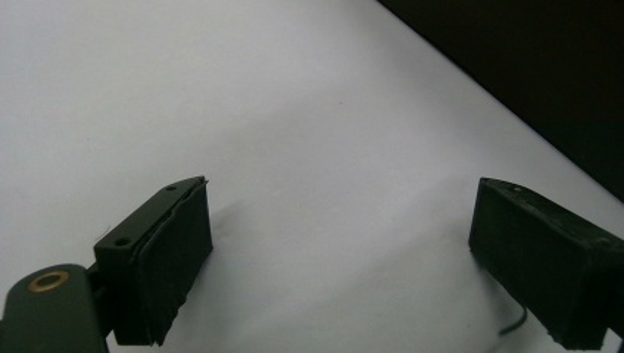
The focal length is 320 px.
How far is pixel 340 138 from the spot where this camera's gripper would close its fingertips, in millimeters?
22

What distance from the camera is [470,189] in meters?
0.108

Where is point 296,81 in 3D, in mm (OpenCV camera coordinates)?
(-6, -39, 130)

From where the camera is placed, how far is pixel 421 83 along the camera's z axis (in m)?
0.129

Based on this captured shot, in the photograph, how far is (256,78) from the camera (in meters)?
0.131

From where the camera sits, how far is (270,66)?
13.4cm

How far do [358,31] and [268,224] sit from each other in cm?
9.6

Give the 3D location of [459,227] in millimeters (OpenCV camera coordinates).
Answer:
(47, 16, 102)

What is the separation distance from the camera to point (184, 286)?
7.5 centimetres

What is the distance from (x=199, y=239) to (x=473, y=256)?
0.262 ft

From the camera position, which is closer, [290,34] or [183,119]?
[183,119]

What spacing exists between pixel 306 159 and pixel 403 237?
0.137 ft

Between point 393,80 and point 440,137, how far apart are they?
0.102ft

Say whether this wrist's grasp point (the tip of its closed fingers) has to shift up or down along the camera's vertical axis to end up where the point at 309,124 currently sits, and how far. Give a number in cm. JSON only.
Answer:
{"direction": "up", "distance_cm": 2.7}

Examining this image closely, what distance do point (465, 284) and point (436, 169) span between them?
3.8 centimetres

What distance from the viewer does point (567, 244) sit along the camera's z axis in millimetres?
61

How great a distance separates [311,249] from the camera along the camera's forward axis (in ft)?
0.325

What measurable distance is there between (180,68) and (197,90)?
16 mm

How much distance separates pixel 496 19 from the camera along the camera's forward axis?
10.7 centimetres

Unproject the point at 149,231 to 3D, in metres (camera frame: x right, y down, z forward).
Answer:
(-0.033, 0.011, 0.064)

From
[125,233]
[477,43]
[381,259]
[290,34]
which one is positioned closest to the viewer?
[125,233]

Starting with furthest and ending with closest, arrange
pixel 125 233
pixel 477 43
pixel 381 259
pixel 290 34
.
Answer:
1. pixel 290 34
2. pixel 477 43
3. pixel 381 259
4. pixel 125 233

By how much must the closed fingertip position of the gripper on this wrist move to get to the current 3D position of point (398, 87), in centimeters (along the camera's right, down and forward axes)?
(2.5, -4.3, 1.4)

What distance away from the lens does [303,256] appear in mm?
98

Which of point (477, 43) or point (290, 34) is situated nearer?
point (477, 43)

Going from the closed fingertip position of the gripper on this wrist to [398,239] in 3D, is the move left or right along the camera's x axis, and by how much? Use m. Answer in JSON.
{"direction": "right", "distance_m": 0.017}

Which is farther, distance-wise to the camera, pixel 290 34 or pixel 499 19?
pixel 290 34
